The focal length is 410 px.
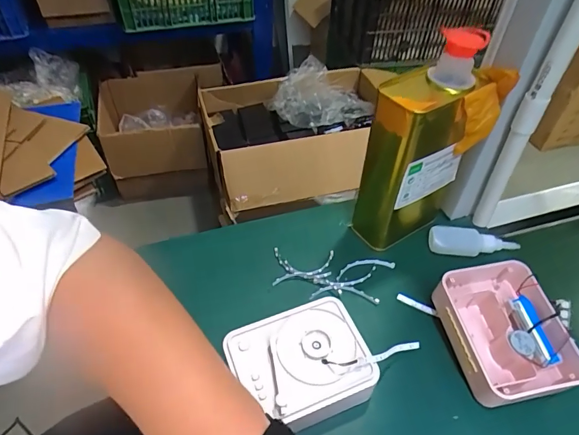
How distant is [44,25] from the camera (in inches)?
51.29

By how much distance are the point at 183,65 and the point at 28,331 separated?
1.552 m

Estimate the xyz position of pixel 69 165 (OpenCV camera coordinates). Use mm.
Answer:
(-518, -121, 966)

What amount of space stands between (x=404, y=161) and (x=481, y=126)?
88 millimetres

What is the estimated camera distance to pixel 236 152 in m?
1.234

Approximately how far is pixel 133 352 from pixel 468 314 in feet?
1.126

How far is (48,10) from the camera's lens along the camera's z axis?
4.358 feet

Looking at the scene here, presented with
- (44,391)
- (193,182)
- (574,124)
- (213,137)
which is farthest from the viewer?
(574,124)

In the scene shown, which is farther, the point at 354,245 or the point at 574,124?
the point at 574,124

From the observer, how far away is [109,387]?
292 mm

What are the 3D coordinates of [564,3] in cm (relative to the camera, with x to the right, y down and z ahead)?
(23.6, -18.4, 35.1)

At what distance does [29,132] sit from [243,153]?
0.552 m

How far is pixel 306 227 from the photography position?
52.3cm

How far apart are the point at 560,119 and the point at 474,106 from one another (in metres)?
1.645

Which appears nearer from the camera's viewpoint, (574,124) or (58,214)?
(58,214)

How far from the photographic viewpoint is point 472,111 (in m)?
0.398

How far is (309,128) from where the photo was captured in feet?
4.606

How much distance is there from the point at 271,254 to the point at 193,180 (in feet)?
3.431

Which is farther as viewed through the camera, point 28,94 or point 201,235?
point 28,94

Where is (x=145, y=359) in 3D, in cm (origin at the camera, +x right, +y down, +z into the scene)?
(-10.1, 9.9, 28.7)

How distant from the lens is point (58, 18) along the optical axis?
134.0cm

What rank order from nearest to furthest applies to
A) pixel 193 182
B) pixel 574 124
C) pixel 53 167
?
pixel 53 167 → pixel 193 182 → pixel 574 124

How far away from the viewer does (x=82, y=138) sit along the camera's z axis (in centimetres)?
102.9
